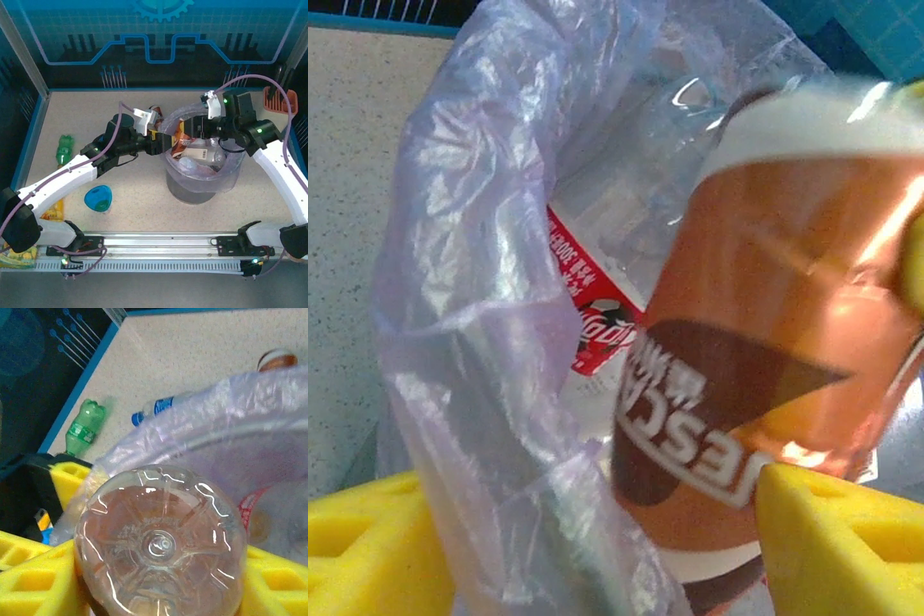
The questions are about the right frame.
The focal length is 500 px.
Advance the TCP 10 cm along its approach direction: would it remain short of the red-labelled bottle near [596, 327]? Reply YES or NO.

NO

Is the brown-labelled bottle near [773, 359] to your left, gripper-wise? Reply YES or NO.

NO

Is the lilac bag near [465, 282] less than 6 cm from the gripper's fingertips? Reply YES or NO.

YES

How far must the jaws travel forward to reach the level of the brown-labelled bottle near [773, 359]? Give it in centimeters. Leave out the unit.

0.6

